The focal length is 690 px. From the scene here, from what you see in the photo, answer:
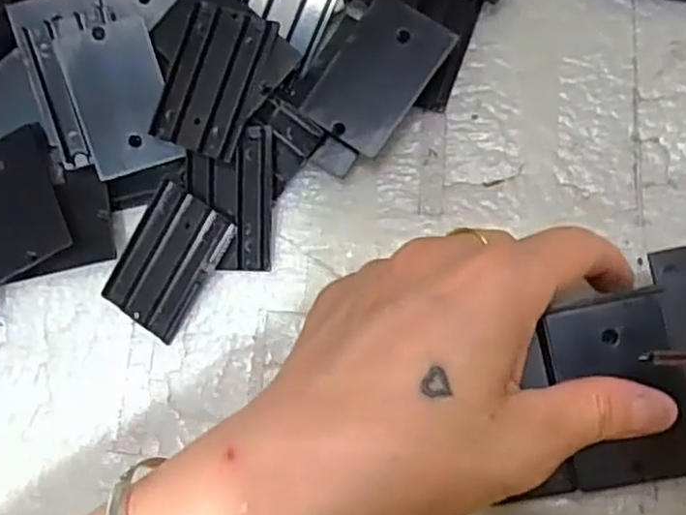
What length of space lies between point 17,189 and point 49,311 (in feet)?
0.16

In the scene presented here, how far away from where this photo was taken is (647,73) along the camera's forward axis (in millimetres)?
263

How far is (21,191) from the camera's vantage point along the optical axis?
276mm

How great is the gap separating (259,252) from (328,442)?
11.6 cm

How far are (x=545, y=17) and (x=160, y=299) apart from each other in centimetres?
18.5

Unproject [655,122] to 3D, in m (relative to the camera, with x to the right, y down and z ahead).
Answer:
(0.116, -0.050, 0.260)

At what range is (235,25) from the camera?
264mm

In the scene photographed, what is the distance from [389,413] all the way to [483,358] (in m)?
0.03

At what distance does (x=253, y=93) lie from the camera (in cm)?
26.2

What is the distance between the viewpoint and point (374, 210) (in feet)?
0.88

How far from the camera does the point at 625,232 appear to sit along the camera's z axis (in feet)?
0.83

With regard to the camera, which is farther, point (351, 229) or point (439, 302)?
point (351, 229)

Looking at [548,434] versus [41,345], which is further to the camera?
[41,345]

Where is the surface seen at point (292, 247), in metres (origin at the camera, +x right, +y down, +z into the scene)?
(-0.020, -0.004, 0.271)

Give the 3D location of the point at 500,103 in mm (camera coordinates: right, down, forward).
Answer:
(60, -59, 270)

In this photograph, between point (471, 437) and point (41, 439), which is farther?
point (41, 439)

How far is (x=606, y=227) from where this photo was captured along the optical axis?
0.830 ft

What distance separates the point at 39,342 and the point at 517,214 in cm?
19.6

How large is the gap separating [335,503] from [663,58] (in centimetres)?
20.8

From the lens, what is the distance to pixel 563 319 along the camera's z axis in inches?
8.56

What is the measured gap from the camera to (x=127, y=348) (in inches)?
10.80
